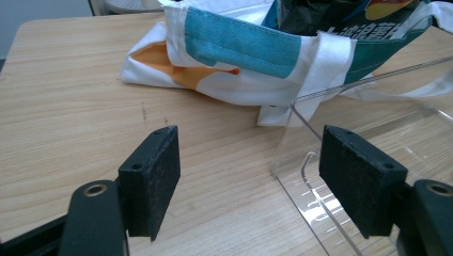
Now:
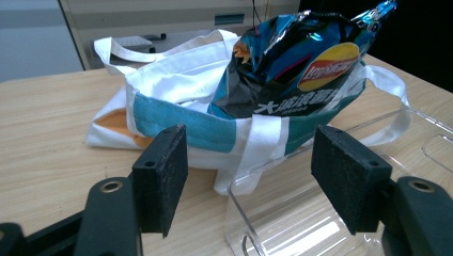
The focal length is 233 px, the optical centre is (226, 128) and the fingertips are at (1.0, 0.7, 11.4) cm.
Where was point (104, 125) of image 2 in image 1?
[139, 60]
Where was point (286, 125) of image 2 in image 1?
[353, 48]
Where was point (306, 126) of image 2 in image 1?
[371, 53]
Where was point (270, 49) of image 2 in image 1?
out of view
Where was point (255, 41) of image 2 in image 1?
out of view
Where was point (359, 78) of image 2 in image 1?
[423, 16]
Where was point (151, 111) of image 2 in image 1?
[205, 26]
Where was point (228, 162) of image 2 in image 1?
[278, 94]
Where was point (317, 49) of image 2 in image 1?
out of view
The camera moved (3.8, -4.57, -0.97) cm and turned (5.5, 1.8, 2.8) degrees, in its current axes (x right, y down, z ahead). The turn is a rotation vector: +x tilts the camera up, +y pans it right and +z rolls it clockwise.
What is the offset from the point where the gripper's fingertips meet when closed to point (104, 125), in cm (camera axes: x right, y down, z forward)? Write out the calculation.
Match in image 1: (139, 60)
Lens distortion: small
Without the rotation = (139, 60) rotated by (-5.5, -1.8, -2.8) degrees = (130, 87)
Disparity in y = 87 − 125 = -38 px
Pixels from centre = 87 − 128 = -41 px
Depth = (focal length × move down − pixels from centre × move ahead) ÷ disparity = (233 × (-4.57) − (-41) × (-0.97)) ÷ (-38) = (-1064.81 − 39.77) ÷ (-38) = -1104.58 ÷ (-38) = 29.1 cm
Right of the camera ≈ -15.4 cm
Down from the camera ≈ -0.4 cm
From the fingertips = (right, down, depth) − fingertips = (-15.4, -0.4, 29.1) − (1.0, 0.7, 11.4) = (-16.4, -1.1, 17.7) cm
Is that point where the fingertips would close? no
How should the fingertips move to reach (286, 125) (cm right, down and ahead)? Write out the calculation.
Match in image 1: (353, 48)
Lens distortion: small
Without the rotation = (353, 48) rotated by (-5.5, -1.8, -2.8) degrees = (337, 68)
Disparity in y = 68 − 125 = -57 px
Pixels from centre = 68 − 128 = -60 px
Depth = (focal length × move down − pixels from centre × move ahead) ÷ disparity = (233 × (-4.57) − (-60) × (-0.97)) ÷ (-57) = (-1064.81 − 58.2) ÷ (-57) = -1123.01 ÷ (-57) = 19.7 cm
Right of the camera = (x − centre x) × depth ÷ focal length = (286 − 226) × 19.7 ÷ 233 = 5.1 cm
Down from the camera = (y − centre y) × depth ÷ focal length = (125 − 128) × 19.7 ÷ 233 = -0.3 cm
From the fingertips = (right, down, depth) − fingertips = (5.1, -0.3, 19.7) − (1.0, 0.7, 11.4) = (4.1, -1.0, 8.3) cm
Is that point where the fingertips would close? no
